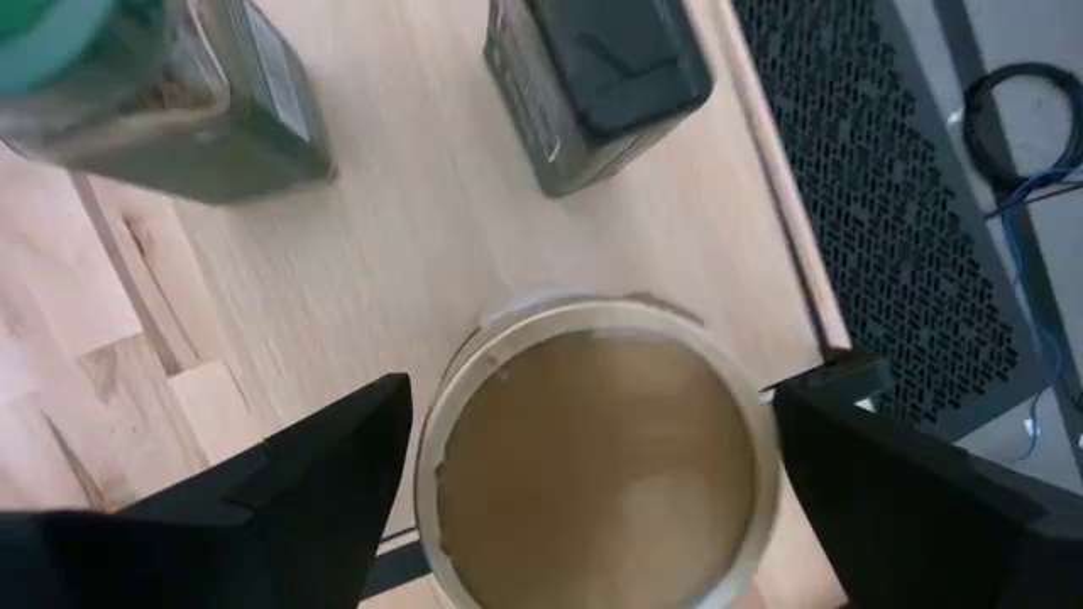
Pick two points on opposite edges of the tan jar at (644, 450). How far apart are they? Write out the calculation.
Real size ~ 6.0 cm
Edges: (418, 450), (779, 450)
Size in pixels = 779 - 418 = 361 px
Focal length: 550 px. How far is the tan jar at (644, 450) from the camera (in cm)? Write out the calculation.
Depth = focal length * real size / size in pixels = 550 * 6.0 / 361 = 9.1 cm
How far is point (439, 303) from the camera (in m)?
0.189
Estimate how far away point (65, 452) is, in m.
0.316
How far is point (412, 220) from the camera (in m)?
0.187
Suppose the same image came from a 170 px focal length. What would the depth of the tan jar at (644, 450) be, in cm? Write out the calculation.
Depth = focal length * real size / size in pixels = 170 * 6.0 / 361 = 2.8 cm
